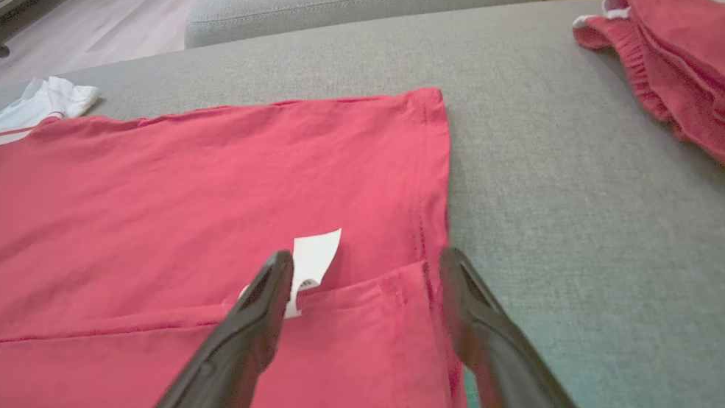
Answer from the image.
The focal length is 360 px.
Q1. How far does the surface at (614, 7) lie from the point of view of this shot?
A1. 22.0 cm

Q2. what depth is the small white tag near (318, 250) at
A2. 15.7 cm

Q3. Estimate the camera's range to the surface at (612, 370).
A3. 12.2 cm

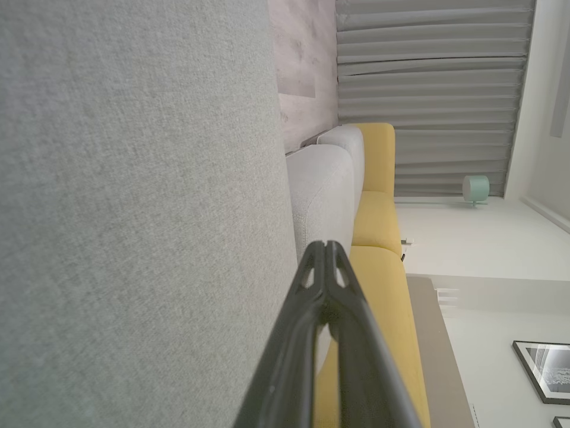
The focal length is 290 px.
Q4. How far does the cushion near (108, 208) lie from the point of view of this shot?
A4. 13.3 cm

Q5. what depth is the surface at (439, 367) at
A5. 119.3 cm

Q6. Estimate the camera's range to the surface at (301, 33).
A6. 183.8 cm

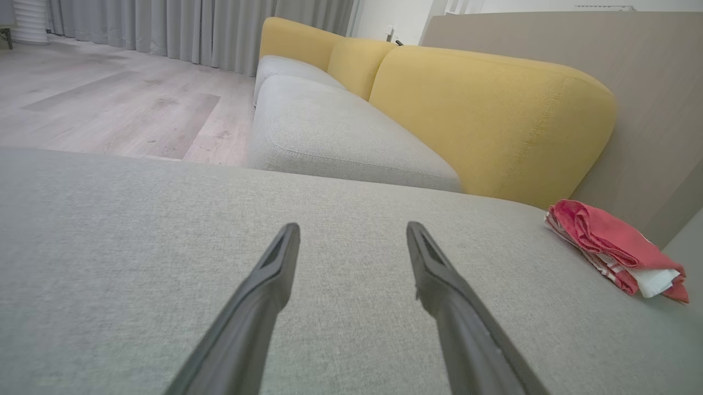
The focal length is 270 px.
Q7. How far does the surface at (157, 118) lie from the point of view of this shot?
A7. 136.0 cm

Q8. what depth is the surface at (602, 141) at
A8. 67.8 cm

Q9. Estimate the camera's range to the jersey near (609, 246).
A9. 35.3 cm

